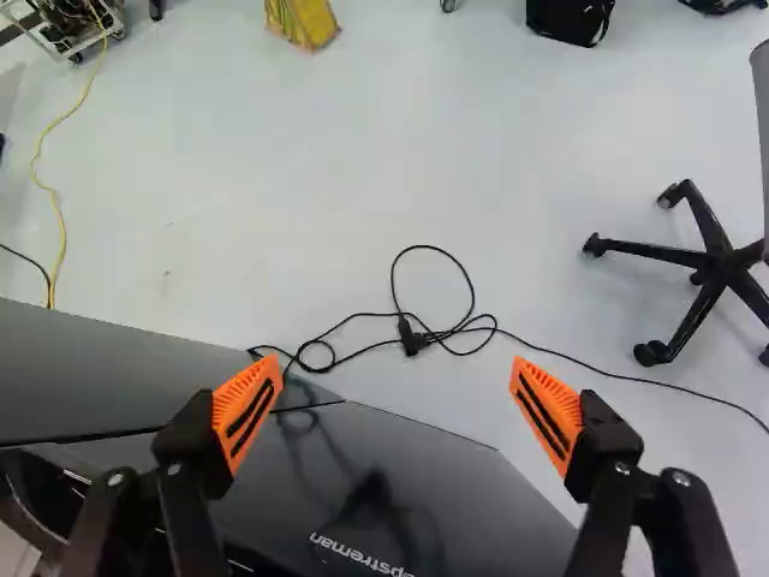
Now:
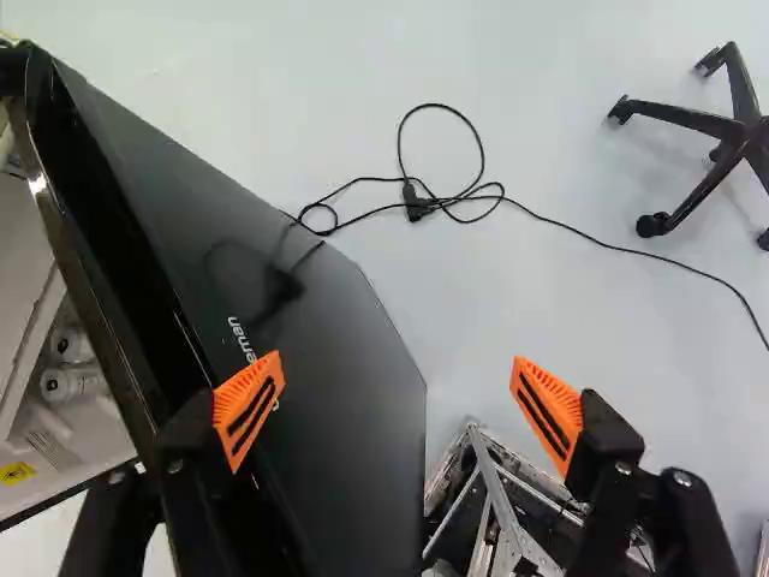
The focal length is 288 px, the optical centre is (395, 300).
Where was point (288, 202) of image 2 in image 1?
[287, 339]
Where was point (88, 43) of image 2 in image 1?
[112, 194]
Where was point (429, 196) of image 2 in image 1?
[425, 330]
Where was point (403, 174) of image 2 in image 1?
[397, 310]
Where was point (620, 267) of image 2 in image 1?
[627, 397]
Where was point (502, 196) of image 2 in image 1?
[495, 328]
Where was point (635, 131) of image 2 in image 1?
[612, 264]
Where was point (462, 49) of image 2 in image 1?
[444, 200]
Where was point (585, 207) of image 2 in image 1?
[579, 336]
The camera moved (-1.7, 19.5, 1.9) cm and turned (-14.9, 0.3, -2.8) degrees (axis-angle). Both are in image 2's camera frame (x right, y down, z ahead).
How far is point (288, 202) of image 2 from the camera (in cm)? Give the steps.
Match in image 1: (287, 339)
Lens distortion: small
With the camera's turn undone = (287, 339) rotated by (14.9, -0.3, 2.8) degrees = (285, 258)
Shift in y = 258 - 202 = 56 px
Pixels from centre = 258 - 300 = -42 px
Depth = (focal length * move down - pixels from centre * move ahead) / shift = (288 * 19.5 - (-42) * 1.9) / 56 = (5616 - (-79.8)) / 56 = 5695.8 / 56 = 101.7 cm
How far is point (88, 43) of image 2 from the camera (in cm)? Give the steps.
Match in image 1: (112, 194)
Lens distortion: too large to triangulate
Depth by eye: about 113.4 cm
